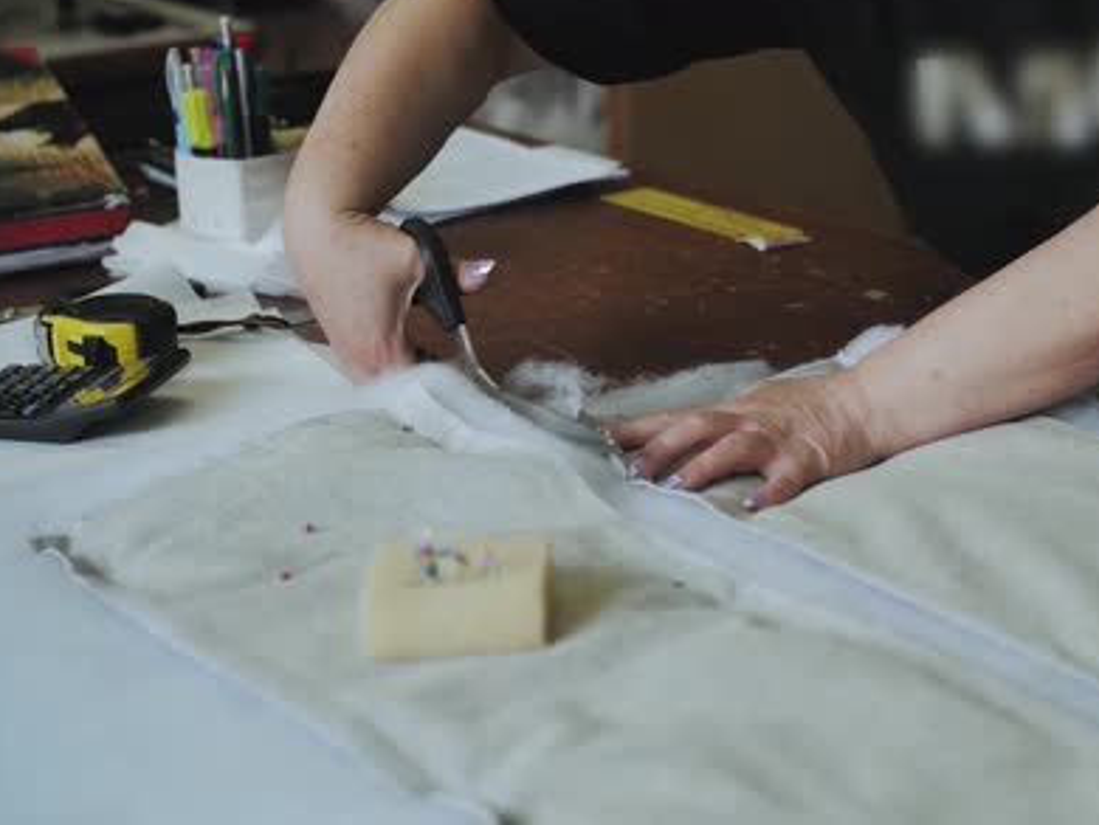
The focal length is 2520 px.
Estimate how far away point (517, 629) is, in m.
1.447
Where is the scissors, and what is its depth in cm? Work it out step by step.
Location: (463, 336)
Opposite edges: (401, 226), (607, 451)
Apparent span = √((607 - 401)² + (451 - 226)²) = 305 px
True span ≈ 22.1 cm
Depth = focal length · true span / apparent span = 2520 · 22.1 / 305 = 182.6 cm
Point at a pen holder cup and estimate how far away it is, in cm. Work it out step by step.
Location: (232, 195)
Opposite edges: (178, 204), (286, 187)
Apparent span = √((286 - 178)² + (204 - 187)²) = 109 px
True span ≈ 9.4 cm
Depth = focal length · true span / apparent span = 2520 · 9.4 / 109 = 217.3 cm
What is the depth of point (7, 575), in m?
1.563
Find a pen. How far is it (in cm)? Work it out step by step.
Location: (243, 99)
Opposite edges: (240, 49), (249, 156)
Apparent span = √((249 - 240)² + (156 - 49)²) = 107 px
True span ≈ 9.2 cm
Depth = focal length · true span / apparent span = 2520 · 9.2 / 107 = 216.7 cm
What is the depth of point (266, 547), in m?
1.556
